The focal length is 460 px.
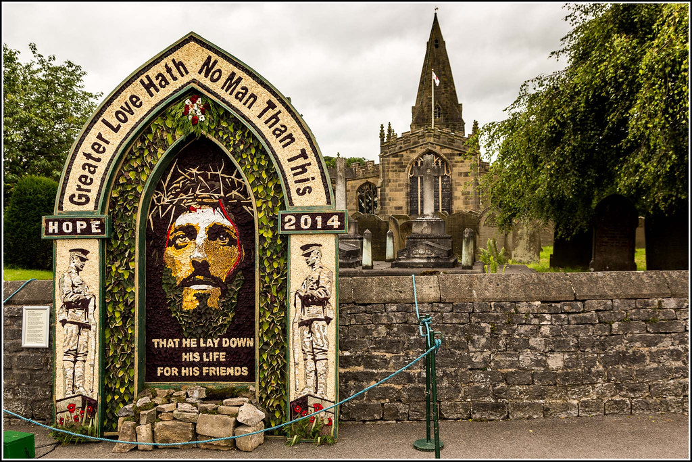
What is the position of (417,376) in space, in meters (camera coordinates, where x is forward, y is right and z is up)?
(4.81, 0.74, -1.52)

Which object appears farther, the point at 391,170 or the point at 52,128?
the point at 391,170

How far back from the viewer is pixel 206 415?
420 centimetres

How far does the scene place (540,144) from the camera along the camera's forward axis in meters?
11.6

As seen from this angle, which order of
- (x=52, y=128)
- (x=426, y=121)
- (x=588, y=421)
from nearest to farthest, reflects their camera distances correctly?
(x=588, y=421) < (x=52, y=128) < (x=426, y=121)

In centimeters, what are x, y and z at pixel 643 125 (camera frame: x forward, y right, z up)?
(833, 536, 190)

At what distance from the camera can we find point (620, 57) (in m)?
9.17

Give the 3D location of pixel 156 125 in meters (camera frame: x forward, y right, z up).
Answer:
(4.56, -1.87, 1.04)

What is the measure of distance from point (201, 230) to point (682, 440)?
4.94 meters

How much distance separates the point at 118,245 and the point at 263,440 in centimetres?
234

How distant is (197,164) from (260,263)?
1210 millimetres

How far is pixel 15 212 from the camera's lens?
11789mm

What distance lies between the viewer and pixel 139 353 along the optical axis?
14.8 ft

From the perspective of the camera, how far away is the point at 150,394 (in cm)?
449

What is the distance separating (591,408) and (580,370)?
0.41 m

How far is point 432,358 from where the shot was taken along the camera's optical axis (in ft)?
13.0

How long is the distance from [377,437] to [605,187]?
974 cm

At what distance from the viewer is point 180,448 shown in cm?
420

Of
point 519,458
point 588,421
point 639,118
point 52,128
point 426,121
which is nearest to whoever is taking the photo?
point 519,458

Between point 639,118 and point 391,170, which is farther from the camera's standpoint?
point 391,170

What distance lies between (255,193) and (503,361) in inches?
120

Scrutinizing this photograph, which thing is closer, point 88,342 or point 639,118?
point 88,342

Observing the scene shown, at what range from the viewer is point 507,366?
4766 mm
